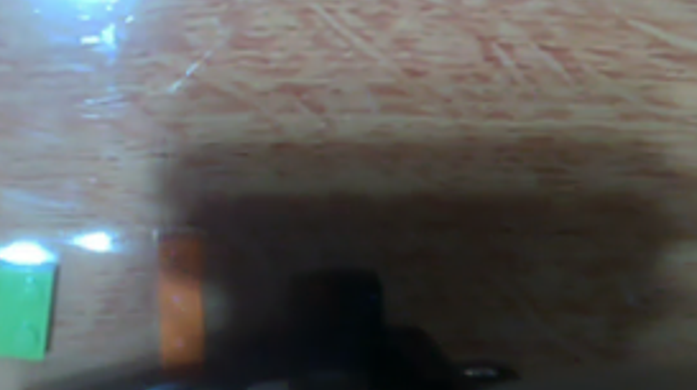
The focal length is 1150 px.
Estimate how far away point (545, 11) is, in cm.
21.6
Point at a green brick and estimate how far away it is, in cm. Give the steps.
Pixel: (3, 307)
Endpoints: (1, 354), (7, 268)
Size in pixels = √((7 − 1)² + (354 − 268)²) = 86 px
Physical size ≈ 1.5 cm
Depth = focal length × physical size ÷ size in pixels = 1150 × 1.5 ÷ 86 = 20.1 cm
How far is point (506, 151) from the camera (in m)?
0.217
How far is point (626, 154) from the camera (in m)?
0.218
